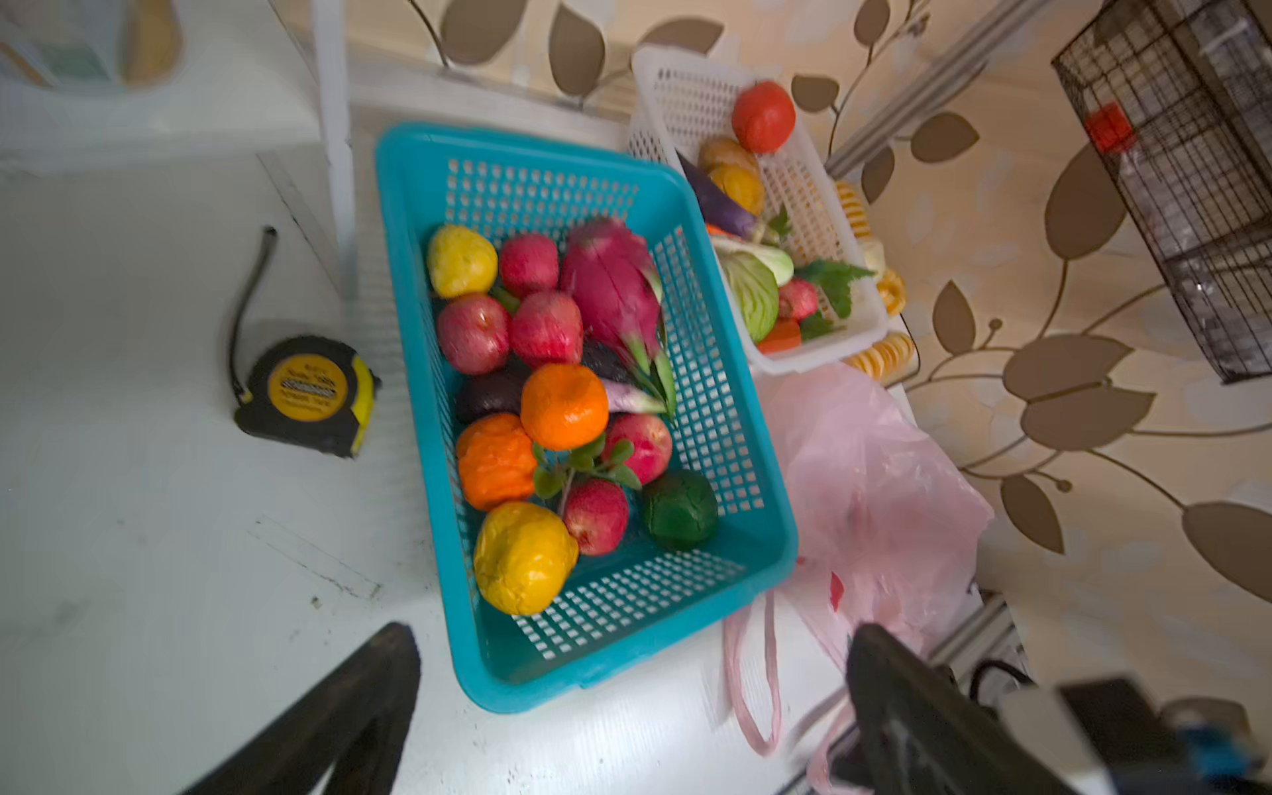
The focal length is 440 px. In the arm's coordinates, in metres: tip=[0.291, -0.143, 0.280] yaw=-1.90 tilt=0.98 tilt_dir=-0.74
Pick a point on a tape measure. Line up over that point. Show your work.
Tape measure: at (307, 399)
Spot straight below the gripper: (459, 622)
Gap right in the image ~ -0.097 m
Gap up in the image ~ 0.122 m
Image right, in the arm's axes = (cos(yaw), sin(yaw)) = (cos(-1.90), sin(-1.90)) = (-0.323, -0.946)
Image up, in the arm's axes = (-sin(yaw), cos(yaw)) = (0.946, -0.323)
Move = gap right * image right + gap up * image up = -0.097 * (-0.323, -0.946) + 0.122 * (0.946, -0.323) = (0.147, 0.052) m
Target = tip + move = (0.291, -0.143) + (0.147, 0.052) = (0.438, -0.091) m
Length of the move = sqrt(0.147**2 + 0.052**2) = 0.156 m
Lined up to begin with (within 0.02 m)? 0.156 >= 0.02, so no
